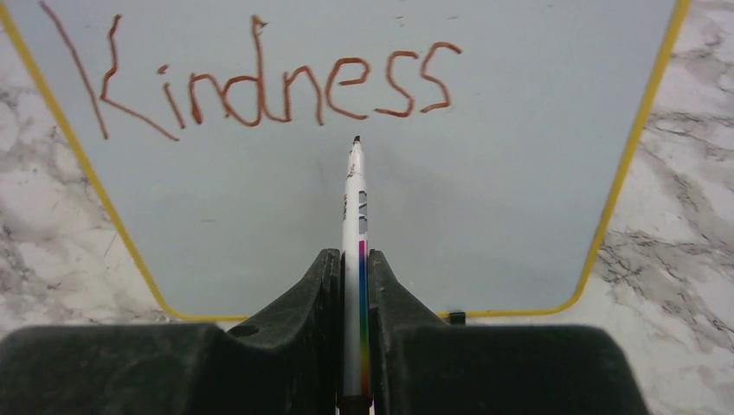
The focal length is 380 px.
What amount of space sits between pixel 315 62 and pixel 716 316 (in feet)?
1.296

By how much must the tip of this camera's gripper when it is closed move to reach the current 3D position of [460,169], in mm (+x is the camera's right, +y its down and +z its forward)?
(63, -45, 86)

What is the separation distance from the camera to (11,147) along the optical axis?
0.422 meters

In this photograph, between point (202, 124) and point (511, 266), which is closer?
point (202, 124)

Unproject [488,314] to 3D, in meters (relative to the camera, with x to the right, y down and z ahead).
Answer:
(0.099, 0.086, 0.311)

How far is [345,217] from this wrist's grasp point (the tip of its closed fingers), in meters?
0.017

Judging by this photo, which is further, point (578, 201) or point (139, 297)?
point (139, 297)

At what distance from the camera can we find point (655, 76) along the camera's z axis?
0.652 feet

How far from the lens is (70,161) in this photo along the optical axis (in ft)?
1.350

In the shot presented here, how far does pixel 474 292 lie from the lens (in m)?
0.297

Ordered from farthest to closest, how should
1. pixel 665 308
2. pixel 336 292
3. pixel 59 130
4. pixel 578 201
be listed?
pixel 59 130 > pixel 665 308 > pixel 578 201 > pixel 336 292

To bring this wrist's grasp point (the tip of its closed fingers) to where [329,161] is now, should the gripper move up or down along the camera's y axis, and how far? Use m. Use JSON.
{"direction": "up", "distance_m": 0.050}

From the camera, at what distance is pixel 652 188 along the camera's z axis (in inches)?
14.28

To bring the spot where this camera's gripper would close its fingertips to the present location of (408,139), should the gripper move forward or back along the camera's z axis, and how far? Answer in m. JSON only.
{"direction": "forward", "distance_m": 0.076}

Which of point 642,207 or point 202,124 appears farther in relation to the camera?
point 642,207

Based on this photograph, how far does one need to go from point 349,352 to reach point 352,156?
0.315 feet

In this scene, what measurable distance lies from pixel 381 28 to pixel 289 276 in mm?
190

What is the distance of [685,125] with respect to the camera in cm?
38.0

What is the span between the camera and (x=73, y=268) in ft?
1.227

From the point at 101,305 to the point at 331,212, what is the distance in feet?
0.892

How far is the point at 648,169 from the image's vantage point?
369 mm

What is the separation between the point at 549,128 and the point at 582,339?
21.3cm

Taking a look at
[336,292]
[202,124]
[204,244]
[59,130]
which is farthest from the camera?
[59,130]

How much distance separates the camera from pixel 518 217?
25.5cm

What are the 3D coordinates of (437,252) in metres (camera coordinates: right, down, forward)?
(0.050, 0.031, 0.275)

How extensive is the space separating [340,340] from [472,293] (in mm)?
209

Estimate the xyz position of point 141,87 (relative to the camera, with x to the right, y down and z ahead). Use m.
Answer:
(-0.131, -0.071, 0.213)
